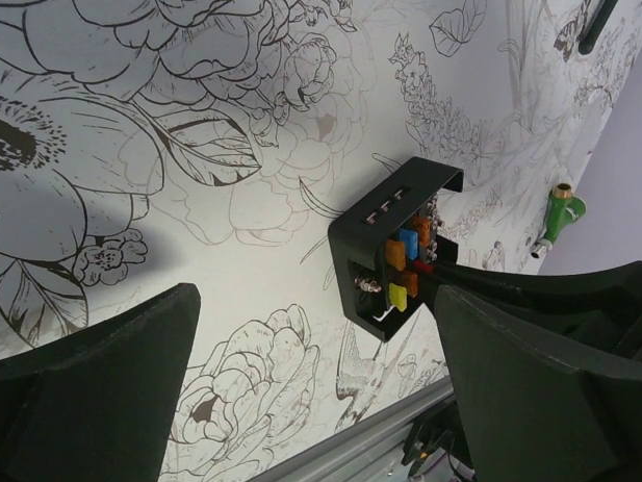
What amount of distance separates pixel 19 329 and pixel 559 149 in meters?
0.571

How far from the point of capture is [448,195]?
12.74 inches

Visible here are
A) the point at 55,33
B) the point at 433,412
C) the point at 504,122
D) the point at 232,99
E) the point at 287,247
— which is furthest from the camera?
the point at 433,412

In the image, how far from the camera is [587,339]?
0.157 metres

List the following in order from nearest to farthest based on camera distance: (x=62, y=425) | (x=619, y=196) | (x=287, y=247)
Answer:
1. (x=62, y=425)
2. (x=287, y=247)
3. (x=619, y=196)

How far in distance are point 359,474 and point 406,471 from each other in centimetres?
15.8

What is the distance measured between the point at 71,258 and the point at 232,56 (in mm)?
88

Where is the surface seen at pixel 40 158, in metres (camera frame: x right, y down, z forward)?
(-0.080, -0.023, 0.115)

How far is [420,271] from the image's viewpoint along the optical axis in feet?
0.820

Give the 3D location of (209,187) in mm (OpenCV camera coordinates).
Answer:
(-44, -21, 160)

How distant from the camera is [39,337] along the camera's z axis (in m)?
0.133

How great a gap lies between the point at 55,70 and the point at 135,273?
2.80 inches

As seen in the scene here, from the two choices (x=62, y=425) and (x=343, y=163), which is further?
(x=343, y=163)

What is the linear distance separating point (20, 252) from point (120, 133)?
46 mm

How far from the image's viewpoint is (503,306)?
0.721 ft

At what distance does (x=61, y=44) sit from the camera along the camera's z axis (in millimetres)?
109

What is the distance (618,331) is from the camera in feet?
0.546

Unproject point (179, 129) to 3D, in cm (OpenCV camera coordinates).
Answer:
(-4.9, -3.9, 14.2)

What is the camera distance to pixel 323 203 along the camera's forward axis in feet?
0.701

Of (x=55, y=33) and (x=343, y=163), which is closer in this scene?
(x=55, y=33)

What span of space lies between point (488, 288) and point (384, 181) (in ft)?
0.282

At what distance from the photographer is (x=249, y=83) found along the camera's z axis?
0.155 m

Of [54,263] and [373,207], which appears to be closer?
[54,263]
